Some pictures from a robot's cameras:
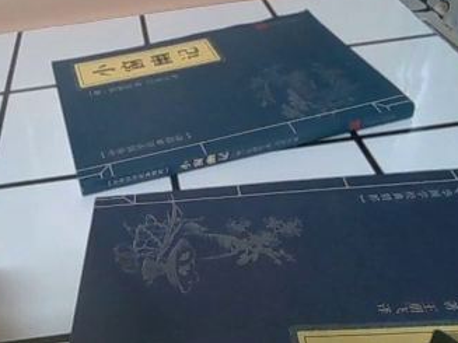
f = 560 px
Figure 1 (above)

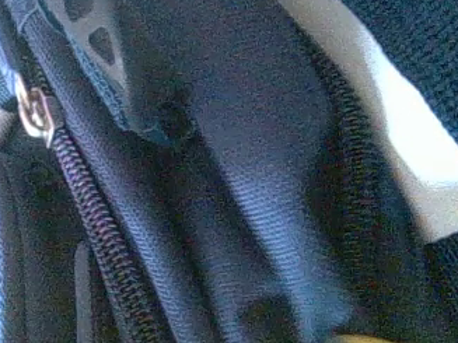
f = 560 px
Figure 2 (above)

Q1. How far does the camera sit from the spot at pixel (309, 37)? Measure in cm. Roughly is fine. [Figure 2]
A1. 10 cm.

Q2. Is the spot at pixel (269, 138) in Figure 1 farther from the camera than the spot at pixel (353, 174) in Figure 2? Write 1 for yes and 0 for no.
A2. 1

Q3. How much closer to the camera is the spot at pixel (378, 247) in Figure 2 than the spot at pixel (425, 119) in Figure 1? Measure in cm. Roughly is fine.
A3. 22 cm.

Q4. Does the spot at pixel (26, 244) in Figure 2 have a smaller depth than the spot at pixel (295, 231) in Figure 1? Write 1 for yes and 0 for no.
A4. 1

